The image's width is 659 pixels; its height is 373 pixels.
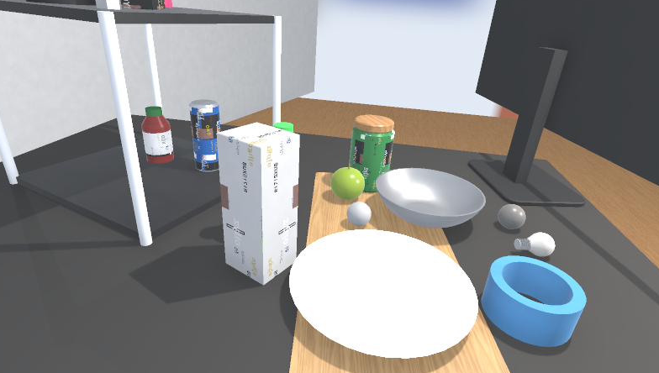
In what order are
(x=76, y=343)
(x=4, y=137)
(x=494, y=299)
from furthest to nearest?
(x=4, y=137) > (x=494, y=299) > (x=76, y=343)

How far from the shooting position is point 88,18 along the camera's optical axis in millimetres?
422

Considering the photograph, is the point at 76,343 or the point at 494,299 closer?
the point at 76,343

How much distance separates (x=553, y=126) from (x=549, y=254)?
286 millimetres

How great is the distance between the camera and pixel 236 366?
0.37m

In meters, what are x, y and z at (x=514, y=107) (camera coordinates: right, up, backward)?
(0.423, 0.180, -0.842)

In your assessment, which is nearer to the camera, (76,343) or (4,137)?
(76,343)

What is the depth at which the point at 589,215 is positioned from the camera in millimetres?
697

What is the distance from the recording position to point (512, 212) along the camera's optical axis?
0.61 metres

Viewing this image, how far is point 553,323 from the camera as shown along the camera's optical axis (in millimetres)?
394

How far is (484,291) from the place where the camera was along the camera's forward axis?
0.46 meters

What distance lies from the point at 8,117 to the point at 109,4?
88.63 inches

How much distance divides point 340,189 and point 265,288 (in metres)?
0.25

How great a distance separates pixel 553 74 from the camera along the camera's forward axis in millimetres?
689

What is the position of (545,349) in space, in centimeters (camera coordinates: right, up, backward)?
(23.7, -17.9, -40.6)

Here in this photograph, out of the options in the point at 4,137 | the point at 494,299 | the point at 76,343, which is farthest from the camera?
the point at 4,137

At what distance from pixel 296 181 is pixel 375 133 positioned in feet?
0.85

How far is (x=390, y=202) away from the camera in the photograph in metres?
0.59

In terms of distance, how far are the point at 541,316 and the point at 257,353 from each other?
0.987 ft

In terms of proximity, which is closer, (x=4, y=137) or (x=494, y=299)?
(x=494, y=299)

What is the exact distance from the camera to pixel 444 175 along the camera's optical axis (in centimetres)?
70.4

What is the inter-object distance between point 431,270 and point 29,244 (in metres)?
0.55

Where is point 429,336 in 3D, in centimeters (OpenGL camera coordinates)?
(10.6, -15.9, -39.5)
